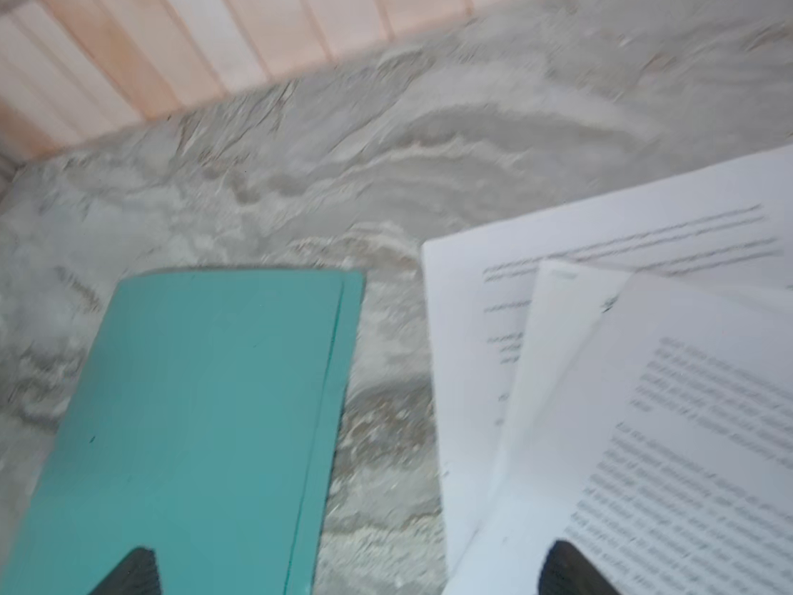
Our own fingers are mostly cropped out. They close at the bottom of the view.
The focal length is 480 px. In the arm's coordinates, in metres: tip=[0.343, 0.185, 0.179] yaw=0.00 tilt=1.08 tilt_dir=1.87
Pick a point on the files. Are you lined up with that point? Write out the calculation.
Files: at (763, 473)
Where the gripper would land if lowered straight down: (510, 588)
Offset right in the image ≈ 0.109 m
Offset up in the image ≈ 0.038 m
Image right, in the arm's axes = (cos(yaw), sin(yaw)) = (cos(0.00), sin(0.00)) = (1.000, 0.000)
Image up, in the arm's axes = (-sin(yaw), cos(yaw)) = (0.000, 1.000)
Move = offset right * image right + offset up * image up = 0.109 * (1.000, 0.000) + 0.038 * (0.000, 1.000) = (0.109, 0.038) m
Goal = tip + move = (0.343, 0.185) + (0.109, 0.038) = (0.452, 0.223) m
Distance to move = sqrt(0.109^2 + 0.038^2) = 0.115 m
Lined up (within 0.02 m)? 0.115 >= 0.02, so no
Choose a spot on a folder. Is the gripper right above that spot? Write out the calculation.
Folder: at (192, 444)
Where the gripper would land if lowered straight down: (510, 588)
Offset right in the image ≈ -0.204 m
Offset up in the image ≈ 0.087 m
Image right, in the arm's axes = (cos(yaw), sin(yaw)) = (cos(0.00), sin(0.00)) = (1.000, 0.000)
Image up, in the arm's axes = (-sin(yaw), cos(yaw)) = (0.000, 1.000)
Move = offset right * image right + offset up * image up = -0.204 * (1.000, 0.000) + 0.087 * (0.000, 1.000) = (-0.204, 0.087) m
Goal = tip + move = (0.343, 0.185) + (-0.204, 0.087) = (0.139, 0.272) m
Distance to move = sqrt((-0.204)^2 + 0.087^2) = 0.222 m
Lined up (within 0.02 m)? 0.222 >= 0.02, so no
